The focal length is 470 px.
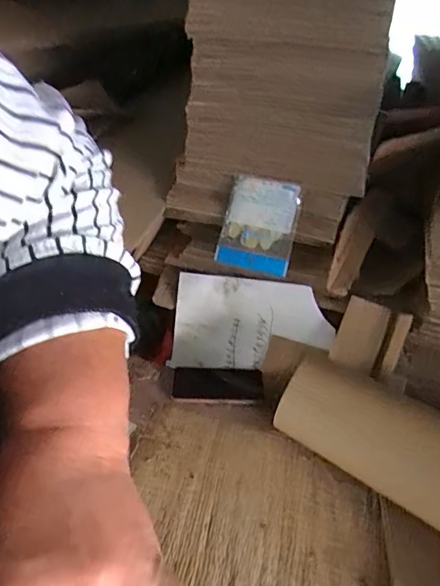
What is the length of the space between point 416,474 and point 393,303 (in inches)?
12.14

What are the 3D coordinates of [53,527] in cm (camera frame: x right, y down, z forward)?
(-6.8, 9.5, 19.7)

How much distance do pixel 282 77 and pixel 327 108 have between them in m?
0.092

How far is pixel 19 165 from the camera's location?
0.247 metres

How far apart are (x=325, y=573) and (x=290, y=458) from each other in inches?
6.46

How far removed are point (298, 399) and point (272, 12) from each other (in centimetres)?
59.8

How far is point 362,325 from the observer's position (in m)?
0.860

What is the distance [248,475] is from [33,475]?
22.32 inches

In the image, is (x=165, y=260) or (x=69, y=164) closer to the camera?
(x=69, y=164)

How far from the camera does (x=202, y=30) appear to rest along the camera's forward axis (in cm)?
74.4

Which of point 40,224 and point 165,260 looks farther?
point 165,260

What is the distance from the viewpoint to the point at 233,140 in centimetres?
86.0

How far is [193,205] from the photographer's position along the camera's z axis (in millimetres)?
921

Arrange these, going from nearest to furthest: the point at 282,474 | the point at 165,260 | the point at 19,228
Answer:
the point at 19,228, the point at 282,474, the point at 165,260

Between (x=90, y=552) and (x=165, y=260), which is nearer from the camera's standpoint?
(x=90, y=552)

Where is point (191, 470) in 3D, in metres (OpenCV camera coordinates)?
(-0.043, 0.271, 0.728)

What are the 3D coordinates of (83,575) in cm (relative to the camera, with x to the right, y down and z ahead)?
(-5.2, 10.9, 18.7)

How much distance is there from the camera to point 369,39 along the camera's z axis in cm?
64.9

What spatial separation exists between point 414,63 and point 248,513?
5.312 feet

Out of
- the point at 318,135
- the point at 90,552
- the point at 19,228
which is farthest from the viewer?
the point at 318,135

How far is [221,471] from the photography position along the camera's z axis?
734 millimetres

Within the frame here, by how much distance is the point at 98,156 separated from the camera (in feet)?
1.090

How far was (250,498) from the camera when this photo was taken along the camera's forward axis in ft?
2.307
